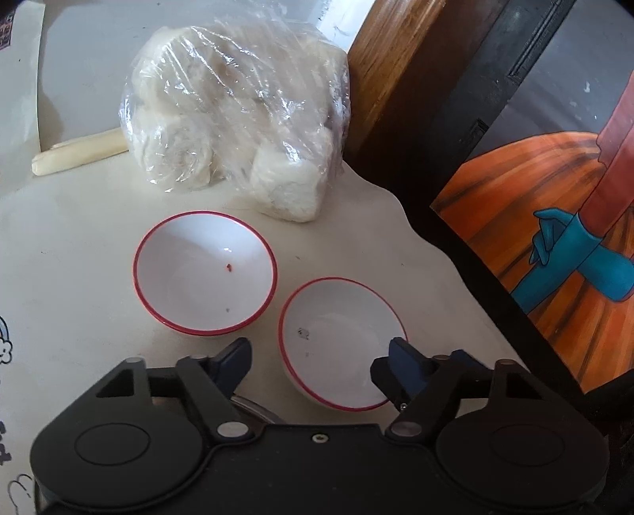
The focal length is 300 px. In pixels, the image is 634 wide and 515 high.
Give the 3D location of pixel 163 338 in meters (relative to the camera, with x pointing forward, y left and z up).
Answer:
(0.166, 0.099, -0.042)

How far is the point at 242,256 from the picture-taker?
7.65 inches

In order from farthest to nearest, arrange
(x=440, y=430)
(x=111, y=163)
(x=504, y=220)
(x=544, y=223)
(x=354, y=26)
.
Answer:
(x=504, y=220) > (x=544, y=223) > (x=354, y=26) > (x=111, y=163) > (x=440, y=430)

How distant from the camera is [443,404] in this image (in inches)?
2.64

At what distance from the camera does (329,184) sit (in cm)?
23.2

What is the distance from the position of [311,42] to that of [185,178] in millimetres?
160

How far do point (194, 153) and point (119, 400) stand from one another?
0.671 ft

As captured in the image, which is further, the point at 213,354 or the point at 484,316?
the point at 484,316

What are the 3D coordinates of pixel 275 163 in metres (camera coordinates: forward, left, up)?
(0.207, 0.033, 0.081)

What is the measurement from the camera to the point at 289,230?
258 mm

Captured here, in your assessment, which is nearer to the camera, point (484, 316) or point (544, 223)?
point (484, 316)

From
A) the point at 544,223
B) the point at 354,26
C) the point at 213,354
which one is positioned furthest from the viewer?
the point at 544,223

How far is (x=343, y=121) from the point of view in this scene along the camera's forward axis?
230 mm

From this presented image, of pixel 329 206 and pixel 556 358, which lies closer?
pixel 329 206

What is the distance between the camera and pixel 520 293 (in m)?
0.496

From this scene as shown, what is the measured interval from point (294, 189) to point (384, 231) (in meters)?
0.122

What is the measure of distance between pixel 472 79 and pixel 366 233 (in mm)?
380

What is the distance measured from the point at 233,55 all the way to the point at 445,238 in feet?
1.733

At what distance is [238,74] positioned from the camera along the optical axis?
172 millimetres

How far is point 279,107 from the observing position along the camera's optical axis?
0.190 meters

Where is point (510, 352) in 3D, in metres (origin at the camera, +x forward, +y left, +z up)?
(0.281, -0.219, -0.091)

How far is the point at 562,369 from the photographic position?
1.525 feet

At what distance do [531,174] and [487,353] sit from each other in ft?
1.124
